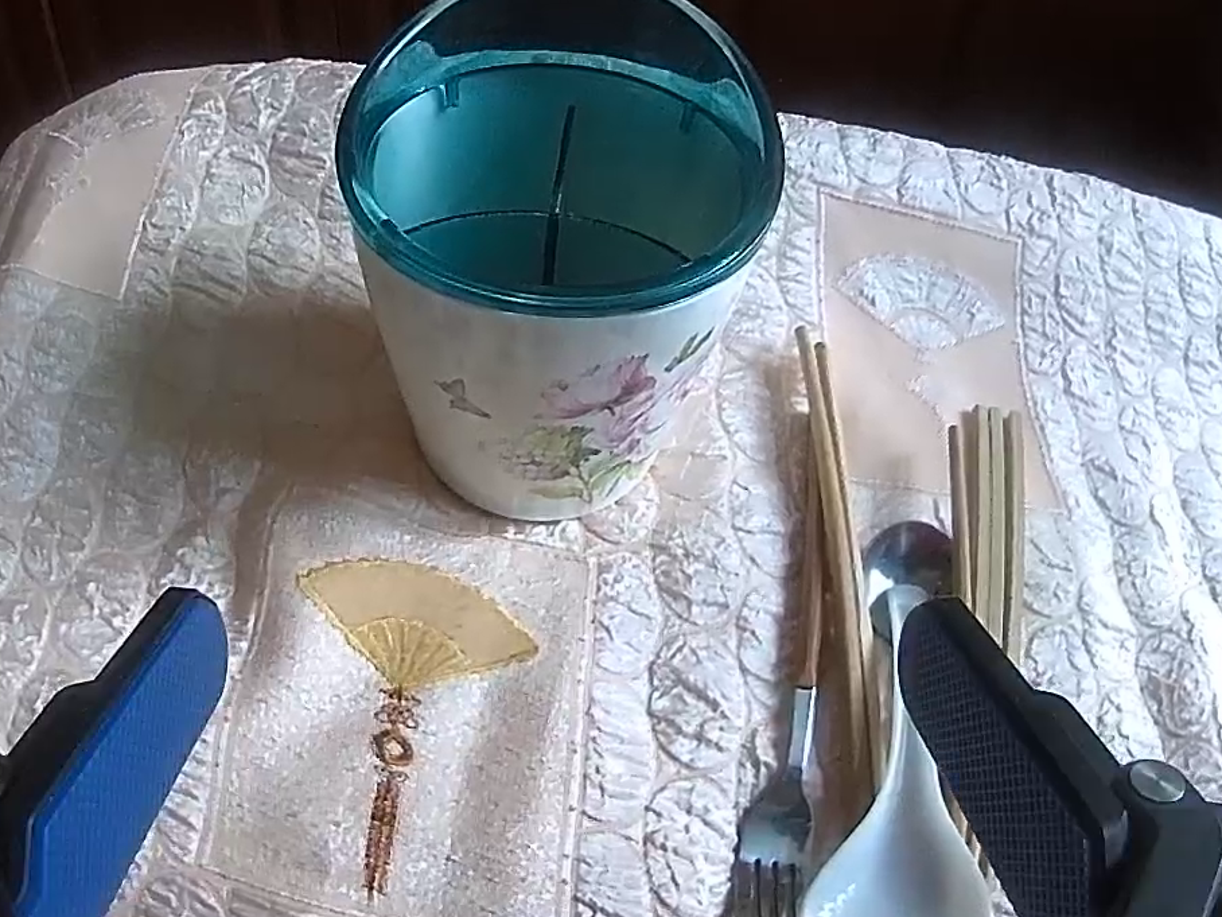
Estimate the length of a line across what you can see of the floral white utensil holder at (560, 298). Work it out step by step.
True size ≈ 11.2 cm
Edges: (335, 137), (725, 320)
Size in the image = √((725 - 335)² + (320 - 137)²) = 431 px
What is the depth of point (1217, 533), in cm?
28.1
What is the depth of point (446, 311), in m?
0.192
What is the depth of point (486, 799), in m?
0.211
